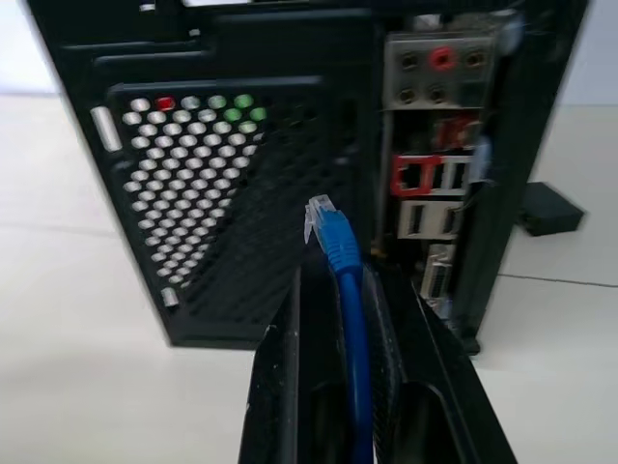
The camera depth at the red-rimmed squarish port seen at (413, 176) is 6 inches.
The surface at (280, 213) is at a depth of 7 inches.
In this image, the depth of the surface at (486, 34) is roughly 5 inches.
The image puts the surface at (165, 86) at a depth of 6 inches.
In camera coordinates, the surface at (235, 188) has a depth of 7 inches.
